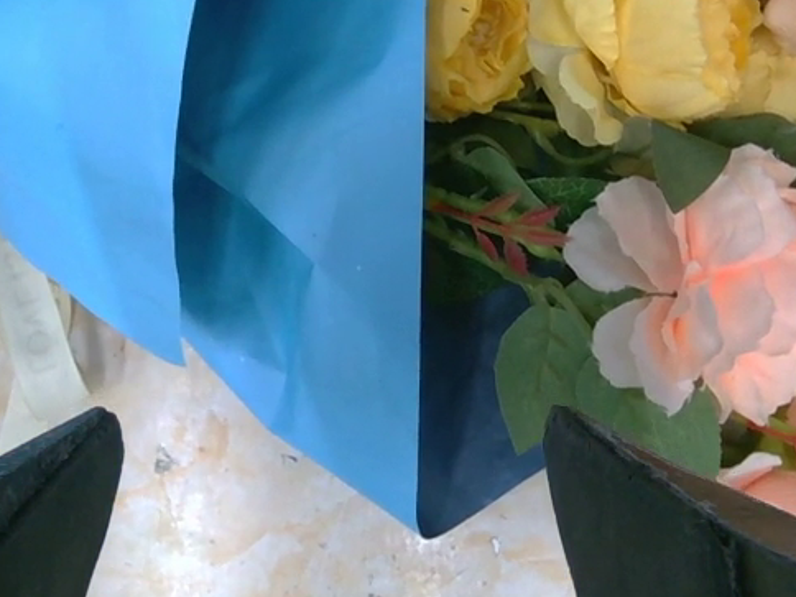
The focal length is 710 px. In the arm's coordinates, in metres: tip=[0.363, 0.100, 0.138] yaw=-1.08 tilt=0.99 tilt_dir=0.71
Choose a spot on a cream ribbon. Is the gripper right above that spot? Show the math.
Cream ribbon: pixel (28, 305)
Where the gripper would land: (402, 410)
Offset right in the picture ≈ -0.157 m
Offset up in the picture ≈ 0.039 m
Picture right, in the arm's axes = (cos(yaw), sin(yaw)) = (cos(-1.08), sin(-1.08)) = (0.471, -0.882)
Picture up, in the arm's axes = (-sin(yaw), cos(yaw)) = (0.882, 0.471)
Move = offset right × picture right + offset up × picture up = -0.157 × (0.471, -0.882) + 0.039 × (0.882, 0.471) = (-0.040, 0.157) m
Target = tip + move = (0.363, 0.100) + (-0.040, 0.157) = (0.323, 0.257) m
Distance to move = √((-0.040)² + 0.157²) = 0.162 m
Lined up (within 0.02 m)? 0.162 ≥ 0.02, so no
